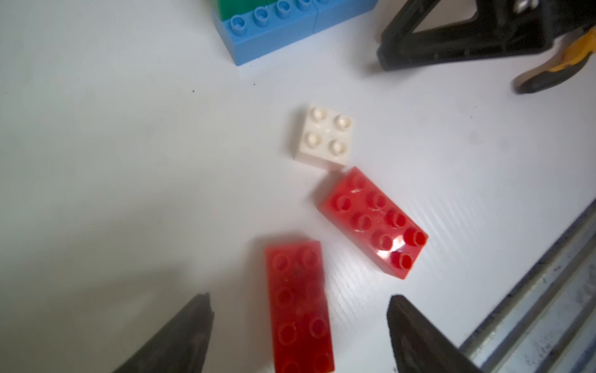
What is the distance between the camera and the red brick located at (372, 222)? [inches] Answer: 4.9
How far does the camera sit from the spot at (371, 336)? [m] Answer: 0.138
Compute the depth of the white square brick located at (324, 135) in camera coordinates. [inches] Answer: 5.2
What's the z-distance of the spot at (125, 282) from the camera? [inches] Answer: 4.7
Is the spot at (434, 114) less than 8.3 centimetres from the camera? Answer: no
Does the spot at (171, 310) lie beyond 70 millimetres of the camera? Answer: yes
